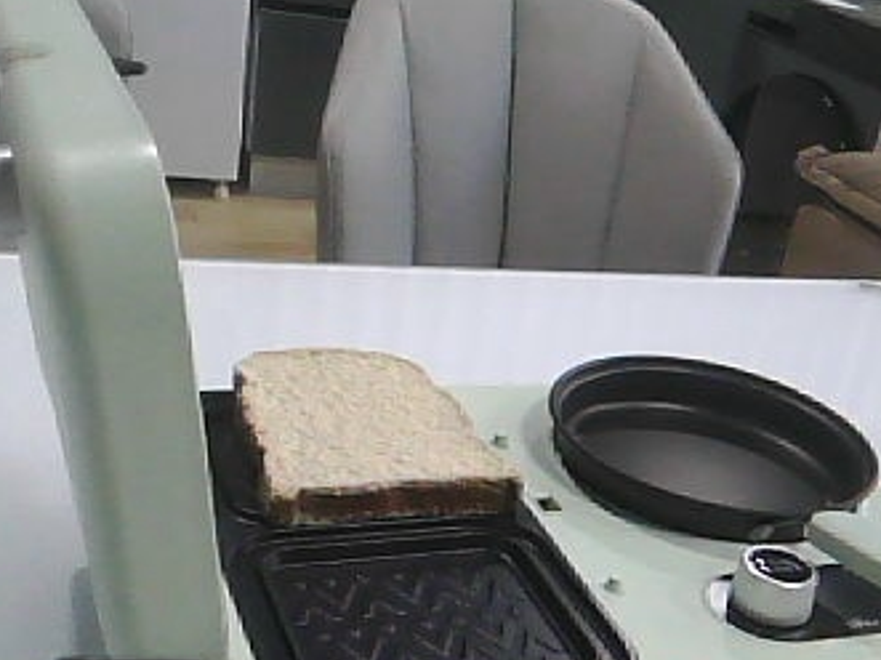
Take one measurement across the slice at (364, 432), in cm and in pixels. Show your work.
Physical size ≈ 9.8 cm
Endpoints: (251, 438), (471, 428)
Size in the image = √((471 − 251)² + (438 − 428)²) = 220 px
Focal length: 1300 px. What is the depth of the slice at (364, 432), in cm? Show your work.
Depth = focal length × physical size ÷ size in the image = 1300 × 9.8 ÷ 220 = 57.9 cm
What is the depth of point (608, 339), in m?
0.93
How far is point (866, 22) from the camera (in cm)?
226.4
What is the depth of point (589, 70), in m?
1.48
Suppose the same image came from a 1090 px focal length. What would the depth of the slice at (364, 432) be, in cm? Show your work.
Depth = focal length × physical size ÷ size in the image = 1090 × 9.8 ÷ 220 = 48.6 cm
